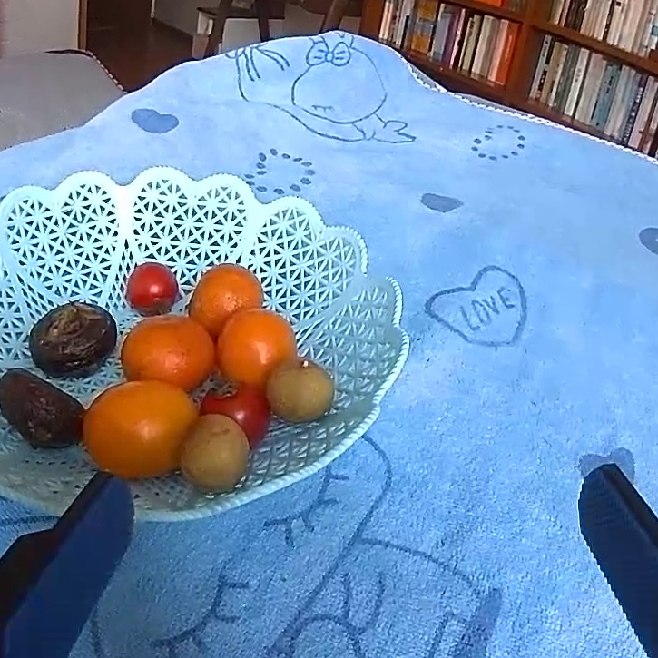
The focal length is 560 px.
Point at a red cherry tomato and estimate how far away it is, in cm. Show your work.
Position in the image: (237, 401)
Edge pixels: (212, 390), (268, 426)
Span in the image = √((268 - 212)² + (426 - 390)²) = 67 px
Physical span ≈ 2.6 cm
Depth = focal length · physical span / span in the image = 560 · 2.6 / 67 = 21.7 cm
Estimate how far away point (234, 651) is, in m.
0.153
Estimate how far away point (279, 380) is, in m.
0.212
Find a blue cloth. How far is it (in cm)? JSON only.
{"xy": [398, 651], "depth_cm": 16.3}
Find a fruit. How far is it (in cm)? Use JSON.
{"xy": [136, 426], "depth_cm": 18.2}
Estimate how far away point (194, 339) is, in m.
0.223
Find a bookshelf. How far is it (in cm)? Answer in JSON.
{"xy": [525, 28], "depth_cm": 149.6}
